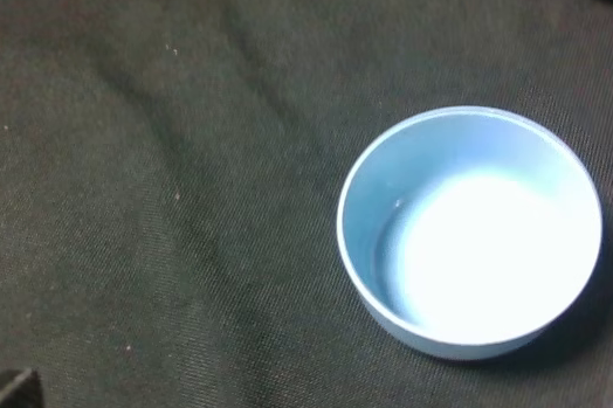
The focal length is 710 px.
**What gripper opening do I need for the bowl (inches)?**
4.5 in

